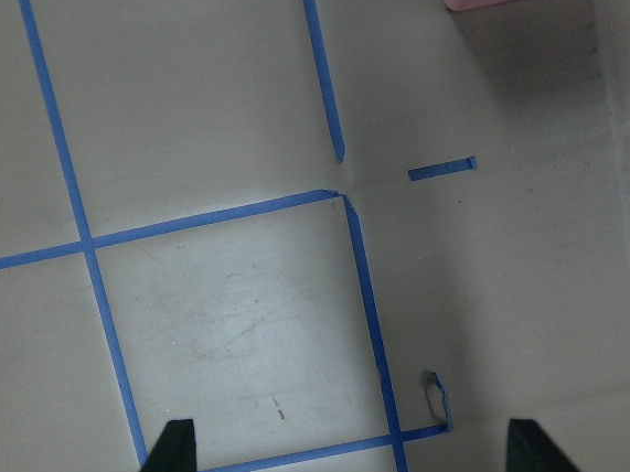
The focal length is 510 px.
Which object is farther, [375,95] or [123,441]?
[123,441]

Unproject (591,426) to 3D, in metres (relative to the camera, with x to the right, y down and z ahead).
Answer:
(0.259, 0.178, 0.475)

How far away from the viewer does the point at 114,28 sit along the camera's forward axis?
1.462 feet

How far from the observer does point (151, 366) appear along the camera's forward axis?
1.561 ft

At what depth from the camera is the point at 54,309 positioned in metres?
0.471

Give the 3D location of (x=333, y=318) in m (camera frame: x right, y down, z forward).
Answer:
(0.017, 0.076, 0.469)

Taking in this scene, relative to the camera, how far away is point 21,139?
456 mm

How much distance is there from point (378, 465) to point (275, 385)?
12.6cm

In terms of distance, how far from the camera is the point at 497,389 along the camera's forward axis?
0.473 m

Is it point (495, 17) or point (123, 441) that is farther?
point (123, 441)

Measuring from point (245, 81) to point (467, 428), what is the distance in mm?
377

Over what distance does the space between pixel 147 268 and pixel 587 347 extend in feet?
1.344

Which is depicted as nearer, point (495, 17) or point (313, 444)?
point (495, 17)

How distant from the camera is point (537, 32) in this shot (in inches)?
17.35

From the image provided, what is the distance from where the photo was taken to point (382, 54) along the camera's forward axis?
44.5cm

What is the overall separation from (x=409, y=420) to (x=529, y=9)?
0.381m

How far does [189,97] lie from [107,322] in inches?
8.60

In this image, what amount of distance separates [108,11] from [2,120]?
0.135m

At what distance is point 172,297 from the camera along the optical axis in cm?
46.9

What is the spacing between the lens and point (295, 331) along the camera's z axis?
1.544ft

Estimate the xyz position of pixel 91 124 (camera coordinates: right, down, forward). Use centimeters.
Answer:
(-19.8, -9.9, 45.4)
